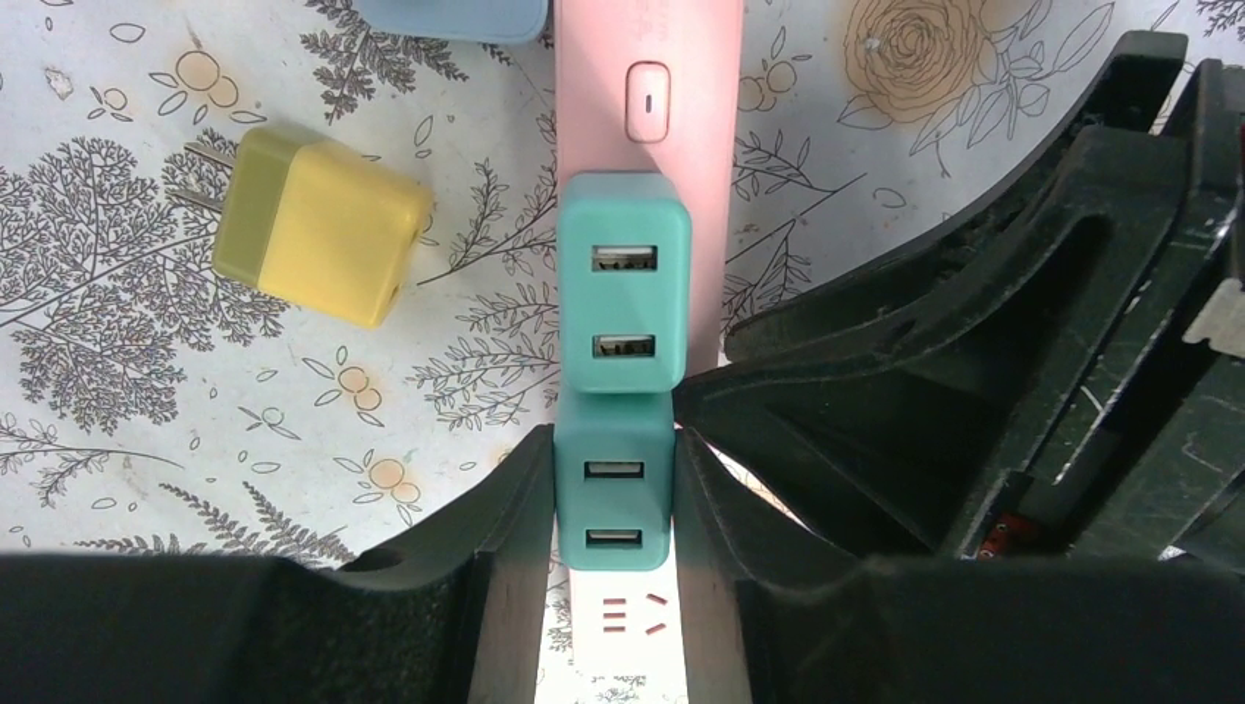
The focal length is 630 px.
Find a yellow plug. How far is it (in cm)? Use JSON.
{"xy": [322, 213], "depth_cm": 15.8}
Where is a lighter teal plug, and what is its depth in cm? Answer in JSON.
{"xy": [624, 220], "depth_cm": 11.6}
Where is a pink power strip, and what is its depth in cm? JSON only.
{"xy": [646, 50], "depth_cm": 14.6}
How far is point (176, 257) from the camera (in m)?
0.187
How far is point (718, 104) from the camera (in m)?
0.152
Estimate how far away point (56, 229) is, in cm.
18.2
